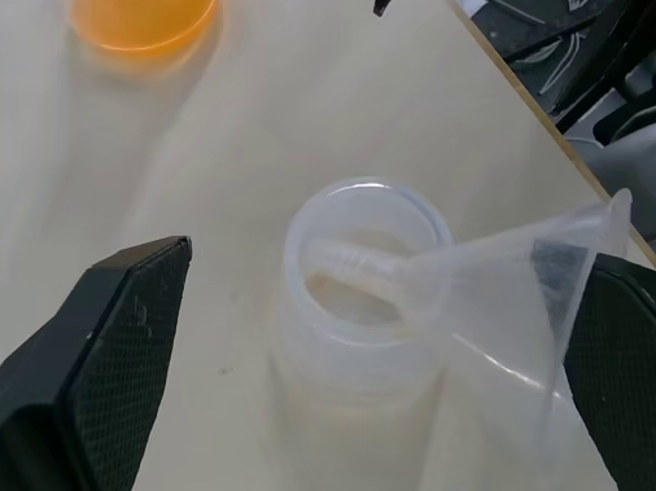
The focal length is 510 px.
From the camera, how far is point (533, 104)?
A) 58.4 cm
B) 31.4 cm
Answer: B)
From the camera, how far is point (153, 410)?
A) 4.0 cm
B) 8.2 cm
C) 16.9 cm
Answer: B)
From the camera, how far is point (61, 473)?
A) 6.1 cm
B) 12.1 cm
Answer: A)
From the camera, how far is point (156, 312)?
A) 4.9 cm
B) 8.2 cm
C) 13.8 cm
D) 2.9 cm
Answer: B)
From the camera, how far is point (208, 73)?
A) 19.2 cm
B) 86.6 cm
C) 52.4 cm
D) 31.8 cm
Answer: D)
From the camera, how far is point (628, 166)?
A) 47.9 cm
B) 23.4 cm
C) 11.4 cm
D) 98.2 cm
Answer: A)
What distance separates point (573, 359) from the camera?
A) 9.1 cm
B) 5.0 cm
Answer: A)
